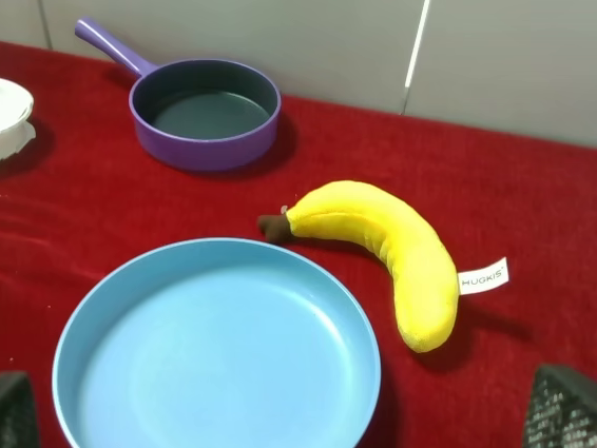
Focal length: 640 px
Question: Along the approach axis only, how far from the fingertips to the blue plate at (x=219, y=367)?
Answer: Approximately 28.0 cm.

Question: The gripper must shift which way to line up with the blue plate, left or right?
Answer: Left.

